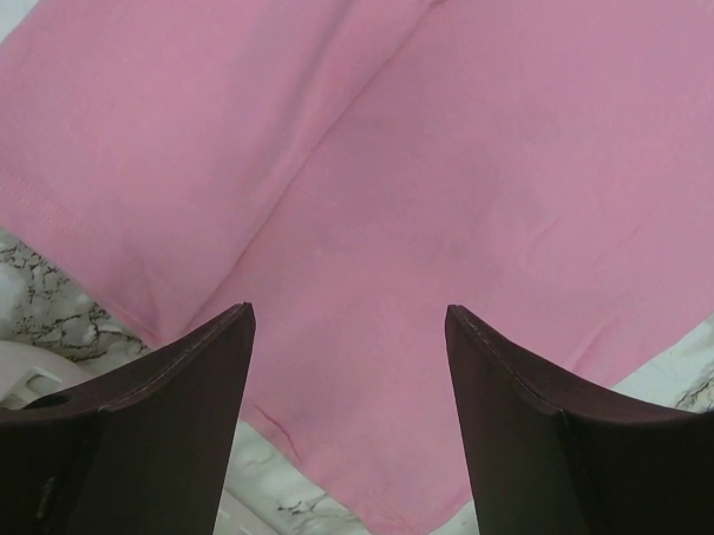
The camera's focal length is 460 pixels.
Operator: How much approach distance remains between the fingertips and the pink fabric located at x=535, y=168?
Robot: Approximately 10 centimeters.
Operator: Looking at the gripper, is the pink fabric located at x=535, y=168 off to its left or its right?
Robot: Right.
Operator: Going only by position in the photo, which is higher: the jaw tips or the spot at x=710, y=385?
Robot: The jaw tips.
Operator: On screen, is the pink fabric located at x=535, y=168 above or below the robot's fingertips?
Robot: Above.
